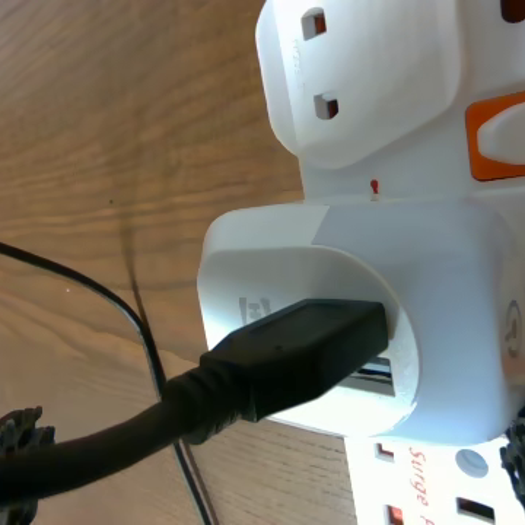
- Please report the up or down distance, in the wrist camera image, between the gripper's pointing line and the white rounded adapter block located at (416, 255). Roughly is fine.
- Up by 4 centimeters
- How far from the camera would you say the white rounded adapter block located at (416, 255) is? Roughly is fine.
- Approximately 8 centimeters
- What would it take, sideways and vertically, for the arm to point at the black USB plug? Roughly is fine.
- Right by 0 centimeters, up by 3 centimeters
